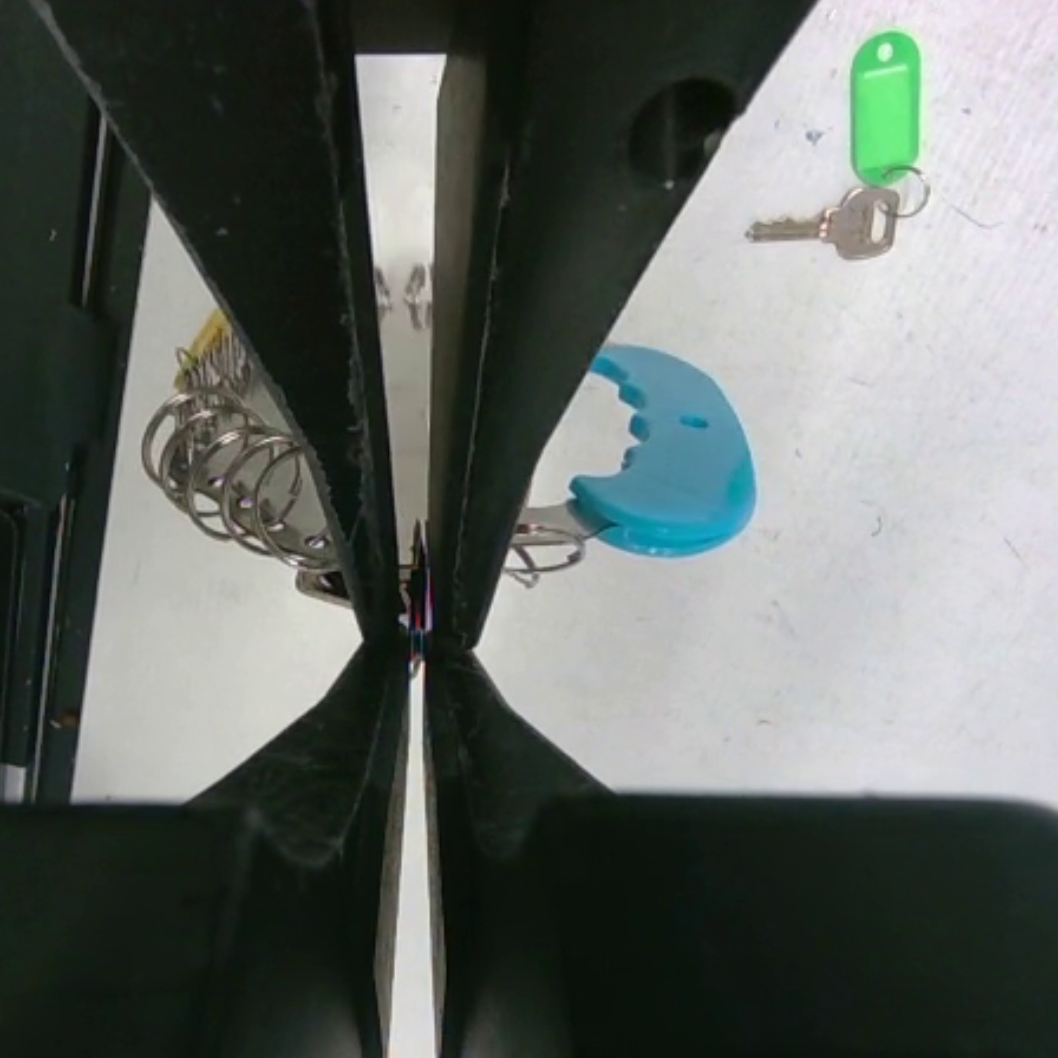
The green tag is roughly two centimetres across.
The direct distance between the thin silver key at (x=846, y=227) and the green tag at (x=889, y=64) works out to five centimetres.
The photo places the thin silver key at a depth of thirty-four centimetres.
